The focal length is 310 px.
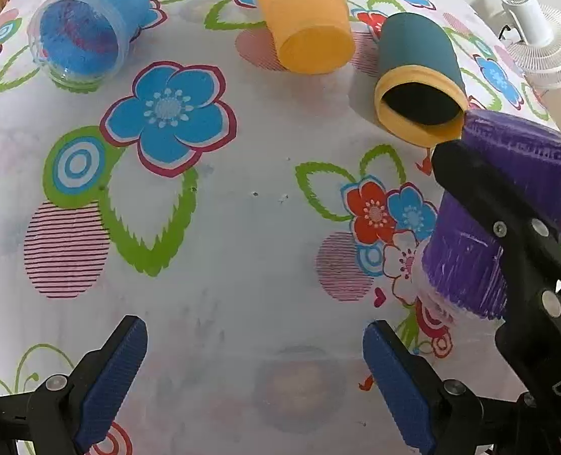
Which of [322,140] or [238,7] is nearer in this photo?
[322,140]

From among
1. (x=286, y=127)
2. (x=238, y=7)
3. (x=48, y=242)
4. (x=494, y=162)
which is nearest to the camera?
(x=494, y=162)

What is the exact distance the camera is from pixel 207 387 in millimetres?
134

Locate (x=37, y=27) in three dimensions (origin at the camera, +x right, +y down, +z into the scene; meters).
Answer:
(-0.160, -0.140, 0.128)

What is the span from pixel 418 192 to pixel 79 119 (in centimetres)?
23.3

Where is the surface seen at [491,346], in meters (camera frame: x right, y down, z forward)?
(0.150, 0.081, 0.168)

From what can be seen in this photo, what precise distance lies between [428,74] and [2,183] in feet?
0.916

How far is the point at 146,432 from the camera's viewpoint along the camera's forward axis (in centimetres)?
12.0

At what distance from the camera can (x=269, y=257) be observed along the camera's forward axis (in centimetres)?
16.1

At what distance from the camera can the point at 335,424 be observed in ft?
0.454

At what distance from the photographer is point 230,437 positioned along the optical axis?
12.7 centimetres

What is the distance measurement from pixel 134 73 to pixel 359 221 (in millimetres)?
185

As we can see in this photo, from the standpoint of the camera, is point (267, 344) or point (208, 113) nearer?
point (267, 344)

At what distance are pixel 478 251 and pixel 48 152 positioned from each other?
23.7 centimetres

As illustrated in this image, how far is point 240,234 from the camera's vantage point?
6.37 inches

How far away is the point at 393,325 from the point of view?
16.1 cm

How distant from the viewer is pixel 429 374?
0.079 m

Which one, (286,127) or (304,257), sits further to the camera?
(286,127)

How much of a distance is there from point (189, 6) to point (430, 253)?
0.275 metres

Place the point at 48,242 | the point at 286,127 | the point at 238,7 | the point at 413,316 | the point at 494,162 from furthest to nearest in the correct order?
the point at 238,7 → the point at 286,127 → the point at 413,316 → the point at 48,242 → the point at 494,162

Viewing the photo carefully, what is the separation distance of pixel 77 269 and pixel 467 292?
0.611ft

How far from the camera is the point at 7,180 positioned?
0.470 ft

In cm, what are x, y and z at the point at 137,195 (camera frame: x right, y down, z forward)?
(-7.9, -1.8, 15.8)
